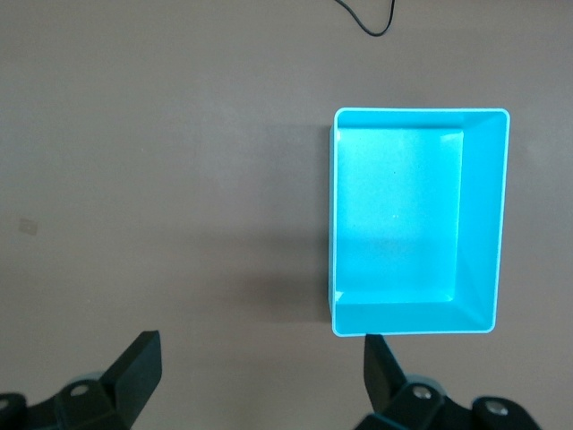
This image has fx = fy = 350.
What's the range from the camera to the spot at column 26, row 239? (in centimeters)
56.6cm
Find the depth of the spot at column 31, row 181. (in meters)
0.556m
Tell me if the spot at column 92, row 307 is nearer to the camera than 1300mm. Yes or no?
yes
